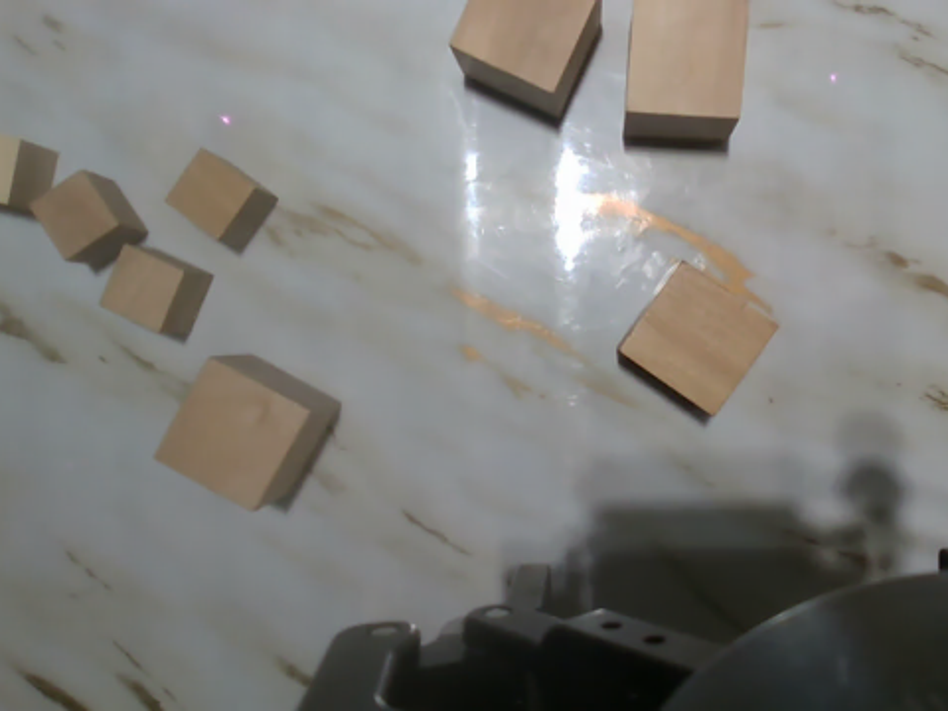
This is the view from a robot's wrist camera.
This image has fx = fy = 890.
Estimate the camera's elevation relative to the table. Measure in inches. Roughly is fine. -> 17
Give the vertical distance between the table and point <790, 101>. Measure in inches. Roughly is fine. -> 0
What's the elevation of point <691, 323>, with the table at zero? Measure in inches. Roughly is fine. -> 2
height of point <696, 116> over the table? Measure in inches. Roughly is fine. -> 2
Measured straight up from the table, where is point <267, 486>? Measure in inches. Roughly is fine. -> 2
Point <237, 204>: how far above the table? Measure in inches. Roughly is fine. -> 1
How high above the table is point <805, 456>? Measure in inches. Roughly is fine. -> 0
